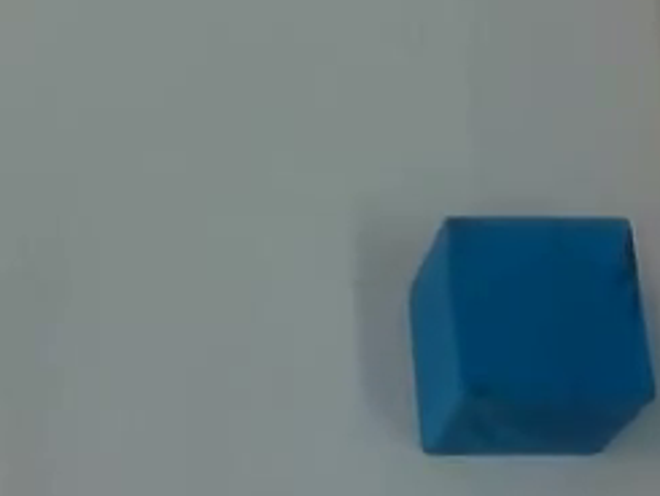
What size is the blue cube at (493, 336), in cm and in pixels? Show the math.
Physical size: about 6.3 cm
Opposite edges: (410, 336), (647, 336)
Size in the image = 647 - 410 = 237 px
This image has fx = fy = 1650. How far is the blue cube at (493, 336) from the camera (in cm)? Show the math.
Depth = focal length * physical size / size in the image = 1650 * 6.3 / 237 = 43.9 cm
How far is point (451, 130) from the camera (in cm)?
49.0
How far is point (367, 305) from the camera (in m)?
0.463
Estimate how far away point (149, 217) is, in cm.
46.9
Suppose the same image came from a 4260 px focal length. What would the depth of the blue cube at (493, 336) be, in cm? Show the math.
Depth = focal length * physical size / size in the image = 4260 * 6.3 / 237 = 113.2 cm
